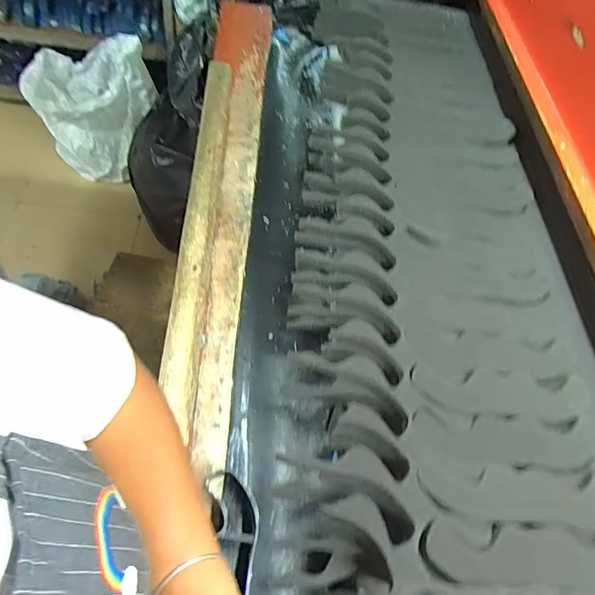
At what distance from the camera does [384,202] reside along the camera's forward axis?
668mm

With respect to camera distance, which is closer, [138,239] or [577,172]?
[577,172]

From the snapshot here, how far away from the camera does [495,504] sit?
438 millimetres

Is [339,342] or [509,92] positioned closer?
[339,342]

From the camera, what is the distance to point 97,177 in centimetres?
181.2

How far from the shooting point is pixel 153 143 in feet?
4.944

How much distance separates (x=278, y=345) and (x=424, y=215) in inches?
10.74

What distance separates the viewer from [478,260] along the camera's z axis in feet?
2.032

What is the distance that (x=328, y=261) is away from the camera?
60.8 cm

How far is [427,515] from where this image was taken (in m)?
0.423

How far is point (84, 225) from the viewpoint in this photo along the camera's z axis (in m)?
1.709

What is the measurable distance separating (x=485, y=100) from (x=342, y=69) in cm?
25.8

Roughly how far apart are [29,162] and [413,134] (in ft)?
5.336

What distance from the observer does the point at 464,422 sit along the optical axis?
0.494 m

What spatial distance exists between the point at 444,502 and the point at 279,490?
158 mm

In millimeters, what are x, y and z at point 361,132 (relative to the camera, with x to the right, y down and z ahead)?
(103, -264, 744)

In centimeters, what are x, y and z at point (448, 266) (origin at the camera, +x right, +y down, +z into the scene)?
(19.8, -4.0, 60.9)

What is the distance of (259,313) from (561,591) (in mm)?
430

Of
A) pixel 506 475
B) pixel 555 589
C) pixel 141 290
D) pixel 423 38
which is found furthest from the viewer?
pixel 141 290

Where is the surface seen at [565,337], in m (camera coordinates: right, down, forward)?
(0.324, 0.049, 0.562)

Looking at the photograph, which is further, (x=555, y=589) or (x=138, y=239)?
(x=138, y=239)

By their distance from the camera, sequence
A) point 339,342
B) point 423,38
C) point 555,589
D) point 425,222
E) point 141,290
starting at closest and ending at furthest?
point 555,589
point 339,342
point 425,222
point 423,38
point 141,290

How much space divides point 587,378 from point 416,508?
26.6cm
